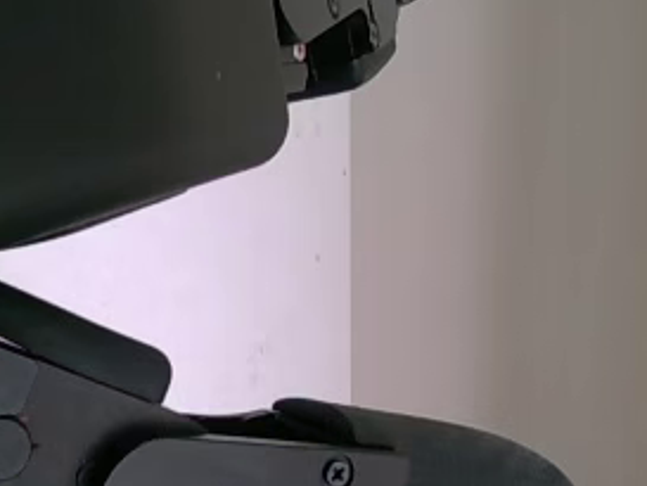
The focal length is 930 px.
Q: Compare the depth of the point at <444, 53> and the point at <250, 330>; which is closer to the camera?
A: point at <250, 330>
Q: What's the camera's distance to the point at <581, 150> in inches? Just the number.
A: 18.2
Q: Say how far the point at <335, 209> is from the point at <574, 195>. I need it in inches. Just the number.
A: 4.6
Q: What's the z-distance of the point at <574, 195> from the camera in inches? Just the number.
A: 18.4
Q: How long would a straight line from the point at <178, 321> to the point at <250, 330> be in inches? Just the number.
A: 2.6
